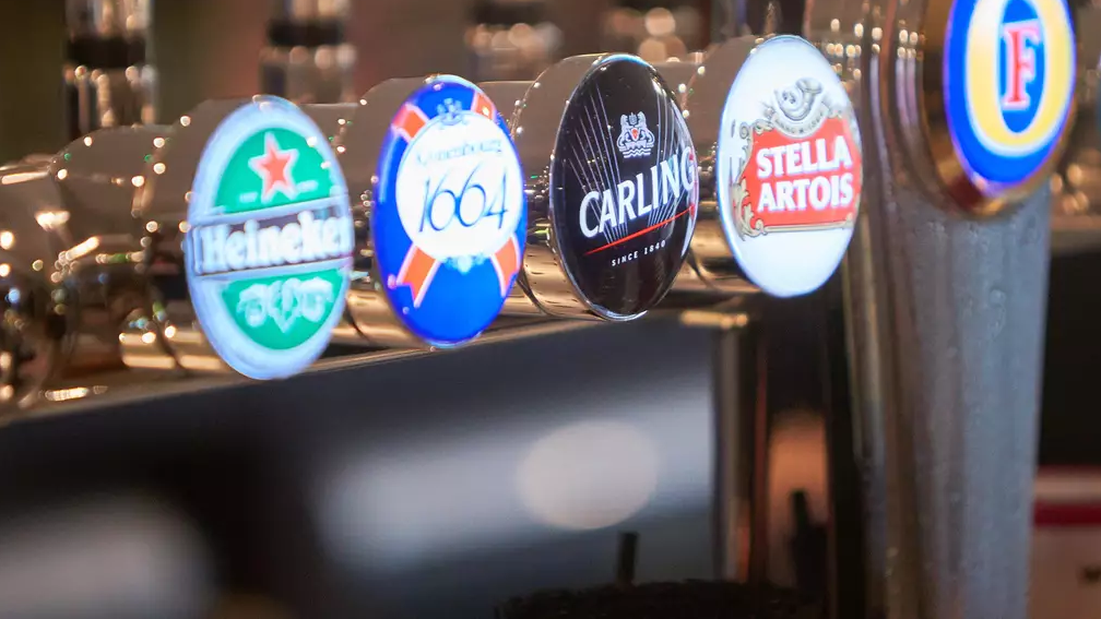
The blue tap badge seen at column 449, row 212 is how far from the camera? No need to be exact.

0.89 m

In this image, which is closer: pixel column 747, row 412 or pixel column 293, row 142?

Pixel column 293, row 142

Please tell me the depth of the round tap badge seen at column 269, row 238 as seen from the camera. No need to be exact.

0.84 m

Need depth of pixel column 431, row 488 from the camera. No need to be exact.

1.10 m

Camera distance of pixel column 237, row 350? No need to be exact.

0.83 m

